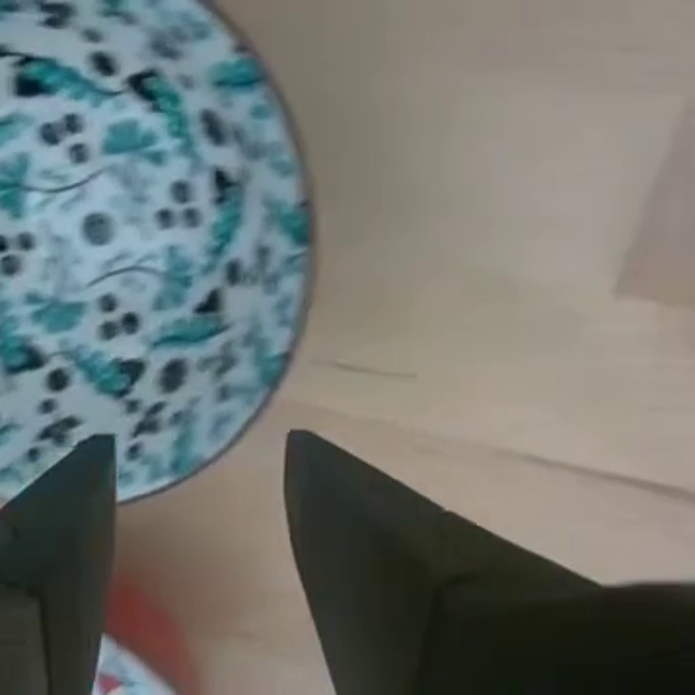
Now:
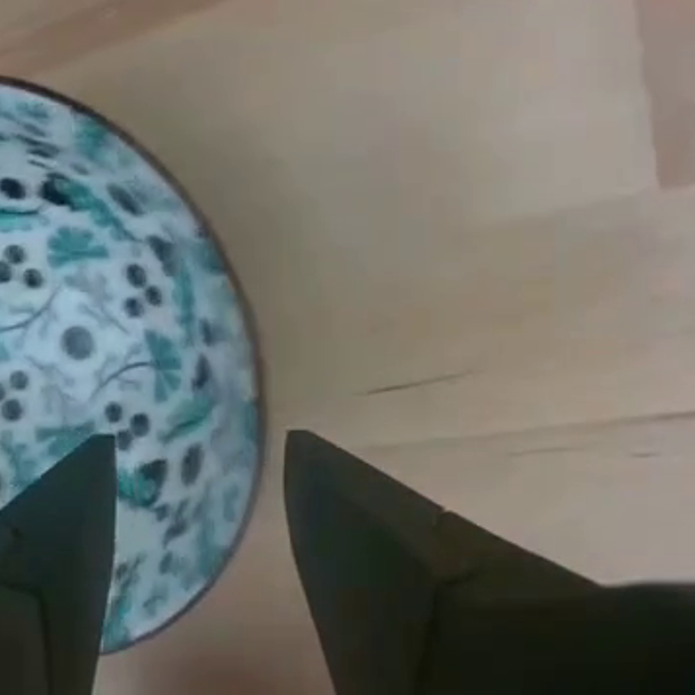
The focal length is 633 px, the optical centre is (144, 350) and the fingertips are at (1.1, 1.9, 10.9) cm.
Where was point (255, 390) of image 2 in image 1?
[287, 347]
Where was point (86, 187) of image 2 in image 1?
[179, 98]
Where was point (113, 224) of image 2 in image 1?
[184, 140]
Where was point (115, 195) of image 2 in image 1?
[207, 120]
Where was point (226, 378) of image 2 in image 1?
[245, 321]
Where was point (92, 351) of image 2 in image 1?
[108, 241]
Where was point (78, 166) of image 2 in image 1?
[187, 79]
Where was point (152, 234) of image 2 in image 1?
[220, 166]
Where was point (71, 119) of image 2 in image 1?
[227, 49]
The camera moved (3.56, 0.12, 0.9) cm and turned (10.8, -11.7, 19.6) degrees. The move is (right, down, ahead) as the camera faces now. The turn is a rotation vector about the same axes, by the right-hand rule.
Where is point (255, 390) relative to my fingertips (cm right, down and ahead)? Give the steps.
In image 1: (287, 347)
Lens distortion: small
Without the rotation = (287, 347) rotated by (-10.8, 11.7, -19.6) degrees = (442, 394)
Disparity in x = 442 − 255 = 187 px
Pixels from centre = 442 − 144 = 298 px
Depth = (focal length × move right − pixels from centre × move ahead) ÷ disparity = (633 × 3.56 − 298 × 0.9) ÷ 187 = (2253.48 − 268.2) ÷ 187 = 1985.28 ÷ 187 = 10.6 cm
Right of the camera = (x − centre x) × depth ÷ focal length = (255 − 144) × 10.6 ÷ 633 = 1.9 cm
Down from the camera = (y − centre y) × depth ÷ focal length = (390 − 350) × 10.6 ÷ 633 = 0.7 cm
From the fingertips = (right, down, depth) − fingertips = (1.9, 0.7, 10.6) − (1.1, 1.9, 10.9) = (0.8, -1.2, -0.3) cm
Would the fingertips close on that exact spot? maybe
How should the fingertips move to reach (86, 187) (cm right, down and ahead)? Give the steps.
In image 1: (179, 98)
Lens distortion: small
Without the rotation = (179, 98) rotated by (-10.8, 11.7, -19.6) degrees = (239, 204)
Disparity in x = 239 − 86 = 153 px
Pixels from centre = 239 − 144 = 95 px
Depth = (focal length × move right − pixels from centre × move ahead) ÷ disparity = (633 × 3.56 − 95 × 0.9) ÷ 153 = (2253.48 − 85.5) ÷ 153 = 2167.98 ÷ 153 = 14.2 cm
Right of the camera = (x − centre x) × depth ÷ focal length = (86 − 144) × 14.2 ÷ 633 = -1.3 cm
Down from the camera = (y − centre y) × depth ÷ focal length = (187 − 350) × 14.2 ÷ 633 = -3.7 cm
From the fingertips = (right, down, depth) − fingertips = (-1.3, -3.7, 14.2) − (1.1, 1.9, 10.9) = (-2.4, -5.6, 3.3) cm
Would the fingertips close on that exact spot? no
